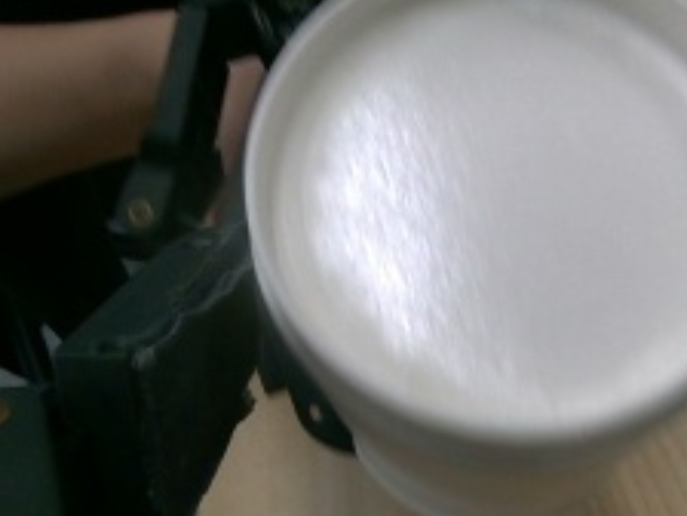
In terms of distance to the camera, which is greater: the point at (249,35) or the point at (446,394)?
The point at (249,35).

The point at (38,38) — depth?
31cm.

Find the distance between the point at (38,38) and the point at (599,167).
30cm.

